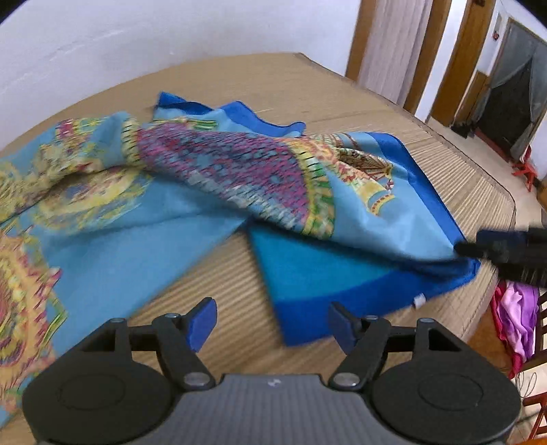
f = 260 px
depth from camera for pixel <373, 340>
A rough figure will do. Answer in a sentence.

I'd say 3 inches.

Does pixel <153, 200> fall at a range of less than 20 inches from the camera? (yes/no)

Yes.

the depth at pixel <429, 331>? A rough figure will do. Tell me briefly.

About 3 inches.

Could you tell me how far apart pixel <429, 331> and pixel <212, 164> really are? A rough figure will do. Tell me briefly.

roughly 9 inches

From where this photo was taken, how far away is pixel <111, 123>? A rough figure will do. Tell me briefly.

Maybe 9 inches.

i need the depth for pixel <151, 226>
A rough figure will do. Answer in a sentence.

Its depth is about 9 inches.

